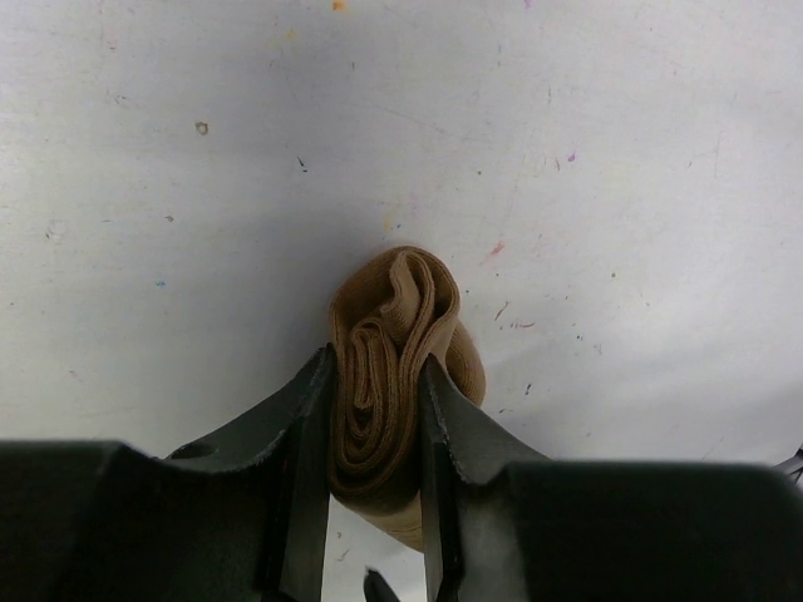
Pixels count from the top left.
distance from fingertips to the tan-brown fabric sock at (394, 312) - 0.021 m
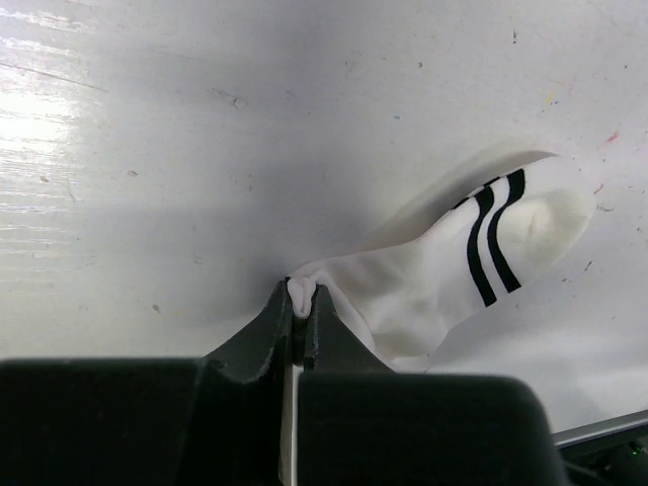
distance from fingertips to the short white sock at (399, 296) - 0.046 m
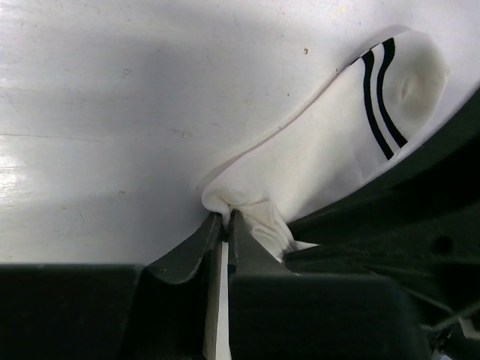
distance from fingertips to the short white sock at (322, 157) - 0.069 m
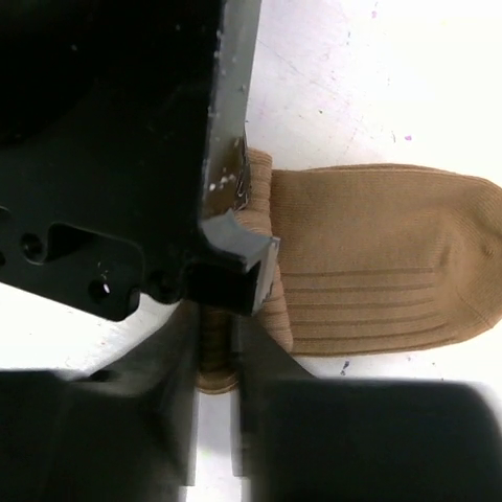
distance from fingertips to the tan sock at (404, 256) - 0.082 m
